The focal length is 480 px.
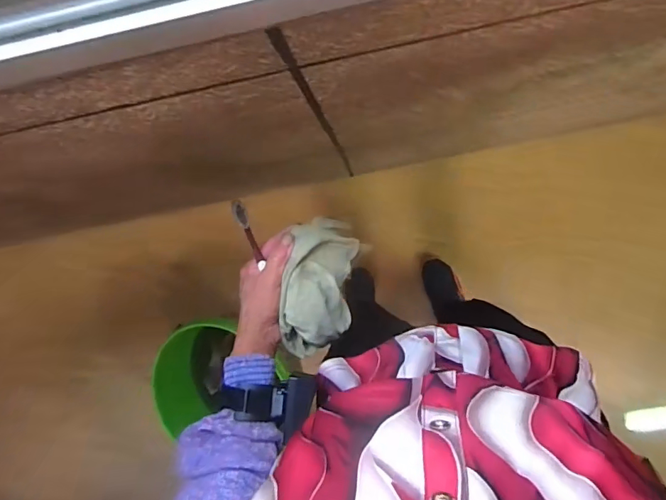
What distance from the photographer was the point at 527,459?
26.2cm

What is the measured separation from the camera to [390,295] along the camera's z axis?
4.462 feet

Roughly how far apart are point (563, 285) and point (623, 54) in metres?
0.905

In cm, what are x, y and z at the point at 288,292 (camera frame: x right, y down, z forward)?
(-4.5, 4.4, 48.6)

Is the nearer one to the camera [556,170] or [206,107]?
[206,107]

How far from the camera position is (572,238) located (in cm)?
125.8

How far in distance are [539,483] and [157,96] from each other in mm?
344

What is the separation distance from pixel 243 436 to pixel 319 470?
0.628ft

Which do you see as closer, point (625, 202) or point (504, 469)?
point (504, 469)

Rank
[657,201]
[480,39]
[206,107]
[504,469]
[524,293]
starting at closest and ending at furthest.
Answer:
[504,469], [480,39], [206,107], [657,201], [524,293]

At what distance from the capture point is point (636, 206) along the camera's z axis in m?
1.203

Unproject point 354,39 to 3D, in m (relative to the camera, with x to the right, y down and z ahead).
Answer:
(0.014, -0.139, 0.316)

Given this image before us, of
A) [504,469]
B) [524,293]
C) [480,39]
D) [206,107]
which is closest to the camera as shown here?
[504,469]

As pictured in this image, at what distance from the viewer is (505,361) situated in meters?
0.424

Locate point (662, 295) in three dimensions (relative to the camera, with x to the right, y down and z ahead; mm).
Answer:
(838, 115, 1219)

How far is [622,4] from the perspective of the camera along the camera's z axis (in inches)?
13.56

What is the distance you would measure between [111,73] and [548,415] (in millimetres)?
349

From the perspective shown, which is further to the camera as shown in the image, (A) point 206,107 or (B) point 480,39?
(A) point 206,107

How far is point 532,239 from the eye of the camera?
130.5cm

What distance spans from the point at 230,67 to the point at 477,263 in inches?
46.05

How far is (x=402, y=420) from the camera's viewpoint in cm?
30.7

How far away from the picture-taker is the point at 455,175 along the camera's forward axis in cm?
133.5

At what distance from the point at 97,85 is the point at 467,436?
32.1 centimetres
